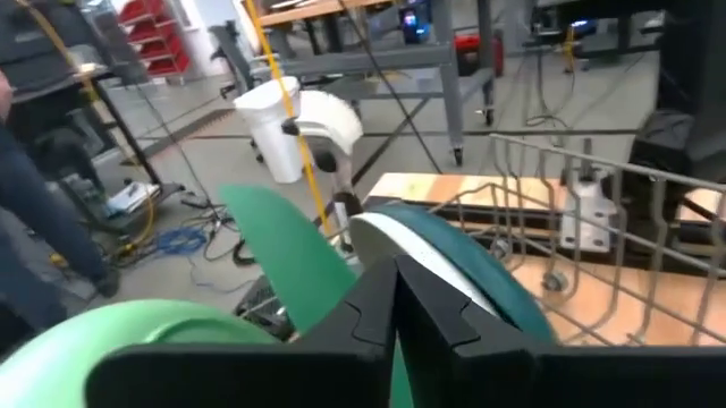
pixel <674, 86> further from lens than pixel <394, 266>
(Y/N)
Y
Tell me the distance from the camera to pixel <596, 296>. Measure in inches.
approximately 15.4 inches
So how far away from us is pixel <351, 126> in this picture (inches)?
approximately 14.7 inches
camera to pixel <438, 328> distance pls
Measure in inches.
approximately 2.6 inches
